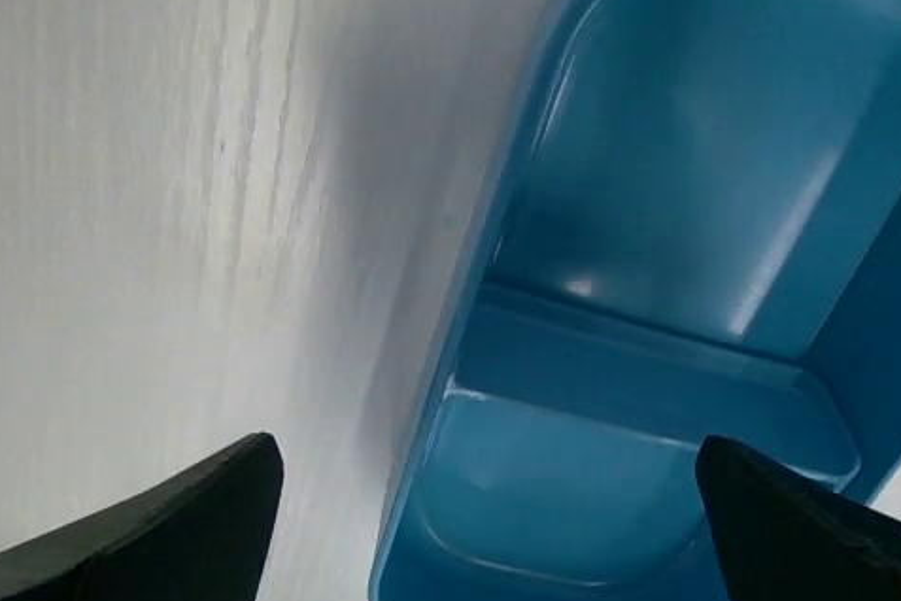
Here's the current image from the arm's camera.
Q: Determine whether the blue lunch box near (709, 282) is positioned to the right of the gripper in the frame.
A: Yes
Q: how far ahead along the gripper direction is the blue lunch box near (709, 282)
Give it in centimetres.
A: Around 4.9 cm forward.
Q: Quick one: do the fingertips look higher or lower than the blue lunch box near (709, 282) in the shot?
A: In the shot, the fingertips appear lower than the blue lunch box near (709, 282).
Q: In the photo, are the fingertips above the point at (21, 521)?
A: Yes.
